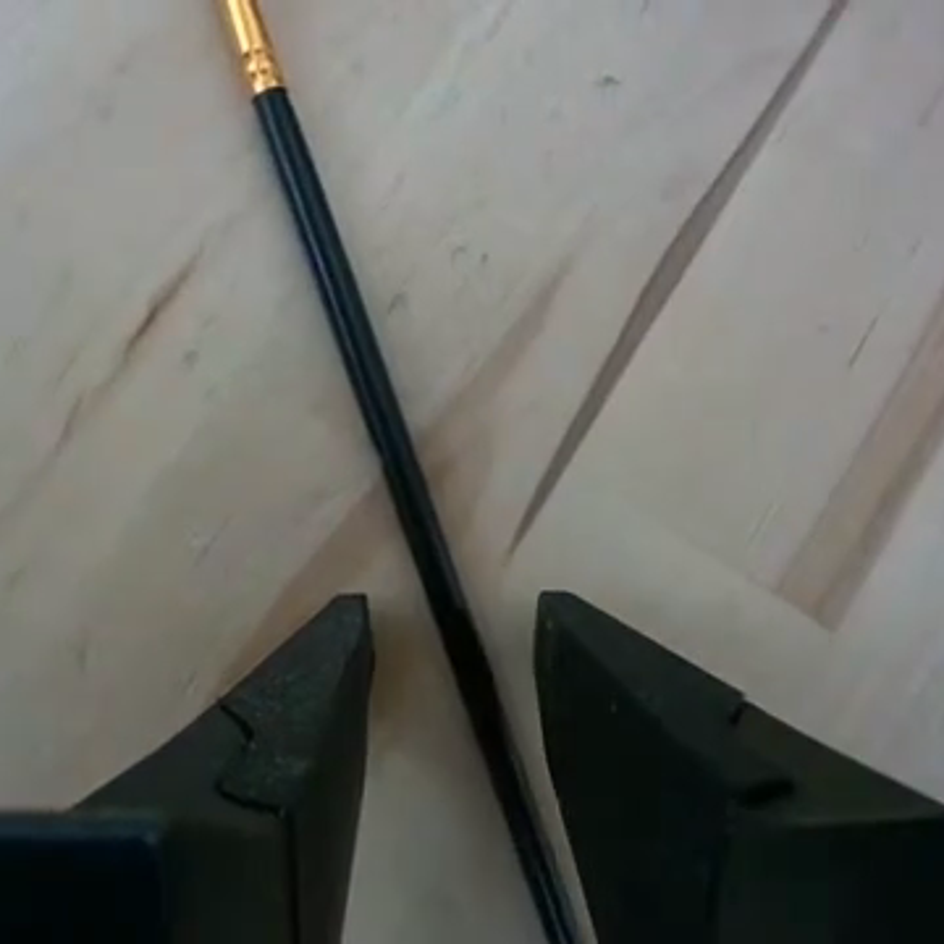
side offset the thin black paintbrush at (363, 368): 12 millimeters left
